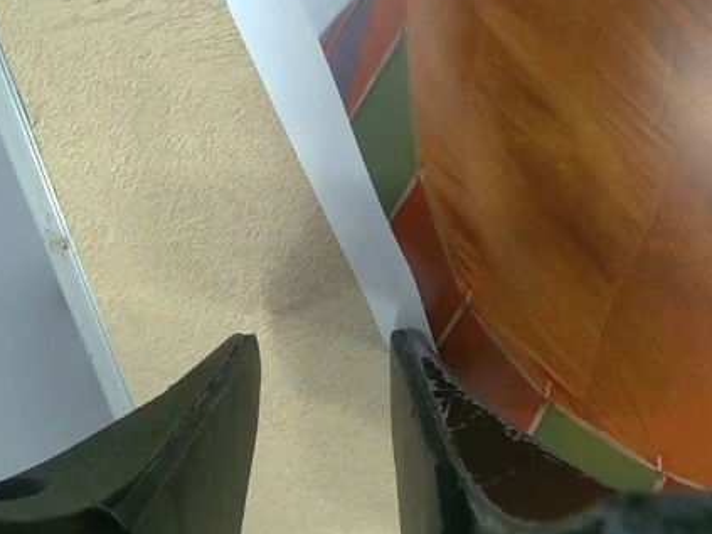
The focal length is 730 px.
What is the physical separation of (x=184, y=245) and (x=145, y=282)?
17 mm

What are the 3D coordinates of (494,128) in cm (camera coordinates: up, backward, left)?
(2.3, -12.1, -2.3)

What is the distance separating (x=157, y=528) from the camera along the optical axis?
0.07 meters

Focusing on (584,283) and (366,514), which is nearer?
(584,283)

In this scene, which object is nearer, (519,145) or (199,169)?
(519,145)

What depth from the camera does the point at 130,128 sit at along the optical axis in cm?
14.3

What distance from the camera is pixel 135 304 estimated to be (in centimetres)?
17.3

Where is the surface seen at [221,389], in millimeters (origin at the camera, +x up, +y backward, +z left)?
(-18, -109, 20)

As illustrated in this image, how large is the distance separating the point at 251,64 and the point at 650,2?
0.07 metres

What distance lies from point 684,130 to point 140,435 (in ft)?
0.30

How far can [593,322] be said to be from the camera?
0.448ft

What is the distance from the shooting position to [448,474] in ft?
0.25

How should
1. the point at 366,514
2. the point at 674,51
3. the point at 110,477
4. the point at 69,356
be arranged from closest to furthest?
1. the point at 110,477
2. the point at 674,51
3. the point at 366,514
4. the point at 69,356

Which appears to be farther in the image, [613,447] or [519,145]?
[613,447]

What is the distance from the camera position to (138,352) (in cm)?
18.3

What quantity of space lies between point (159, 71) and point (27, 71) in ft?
0.10

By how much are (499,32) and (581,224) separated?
3.7 centimetres

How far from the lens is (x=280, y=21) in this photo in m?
0.12

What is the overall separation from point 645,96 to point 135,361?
0.444 feet

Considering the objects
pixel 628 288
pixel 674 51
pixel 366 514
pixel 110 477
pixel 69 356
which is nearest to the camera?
pixel 110 477

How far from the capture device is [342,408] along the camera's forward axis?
173mm

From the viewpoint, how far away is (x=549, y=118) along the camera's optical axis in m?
0.12

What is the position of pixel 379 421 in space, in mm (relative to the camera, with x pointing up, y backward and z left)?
(-36, -172, -6)
